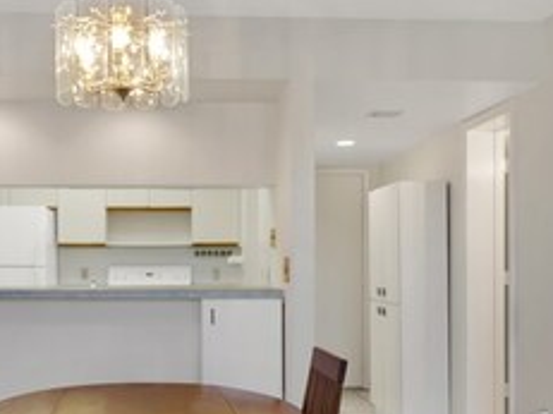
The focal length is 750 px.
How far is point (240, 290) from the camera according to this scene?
3.94 metres

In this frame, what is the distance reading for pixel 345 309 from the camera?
6.93 m

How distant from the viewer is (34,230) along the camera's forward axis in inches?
222

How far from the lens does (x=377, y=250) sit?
229 inches

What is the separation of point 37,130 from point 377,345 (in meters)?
3.05

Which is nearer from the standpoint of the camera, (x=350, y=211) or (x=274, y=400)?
(x=274, y=400)

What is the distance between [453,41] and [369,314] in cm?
289

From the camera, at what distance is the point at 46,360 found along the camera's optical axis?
4.04 metres

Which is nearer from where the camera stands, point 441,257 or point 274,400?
point 274,400

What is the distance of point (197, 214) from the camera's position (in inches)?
243

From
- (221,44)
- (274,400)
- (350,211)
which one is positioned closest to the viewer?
(274,400)

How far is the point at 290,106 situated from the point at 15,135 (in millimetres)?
1642

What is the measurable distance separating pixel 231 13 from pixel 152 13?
130cm

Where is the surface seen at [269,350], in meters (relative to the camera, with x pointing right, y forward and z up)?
(-0.05, 3.92, -0.77)

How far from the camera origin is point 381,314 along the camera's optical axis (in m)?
5.65

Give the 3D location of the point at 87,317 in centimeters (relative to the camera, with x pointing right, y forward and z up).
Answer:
(-107, 408, -62)

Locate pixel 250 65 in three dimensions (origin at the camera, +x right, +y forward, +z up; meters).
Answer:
(-0.14, 3.79, 0.70)

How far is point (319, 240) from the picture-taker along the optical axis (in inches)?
272

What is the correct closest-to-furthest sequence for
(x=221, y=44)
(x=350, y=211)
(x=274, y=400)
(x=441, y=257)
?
(x=274, y=400) < (x=221, y=44) < (x=441, y=257) < (x=350, y=211)

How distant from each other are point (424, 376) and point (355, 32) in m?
2.48

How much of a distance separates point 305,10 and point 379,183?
133 inches

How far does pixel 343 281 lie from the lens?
693 centimetres

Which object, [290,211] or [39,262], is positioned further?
[39,262]
